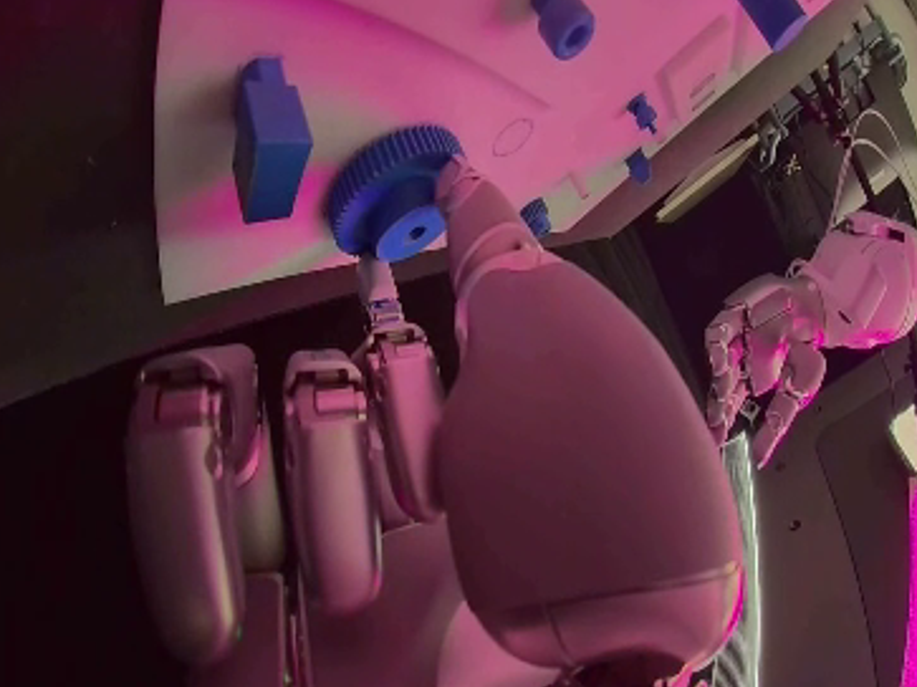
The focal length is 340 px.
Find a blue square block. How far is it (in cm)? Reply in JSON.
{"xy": [269, 135], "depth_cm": 5.8}
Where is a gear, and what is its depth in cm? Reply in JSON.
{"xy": [397, 190], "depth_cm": 12.0}
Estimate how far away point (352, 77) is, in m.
0.085
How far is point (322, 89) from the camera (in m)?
0.082
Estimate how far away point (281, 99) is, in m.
0.063
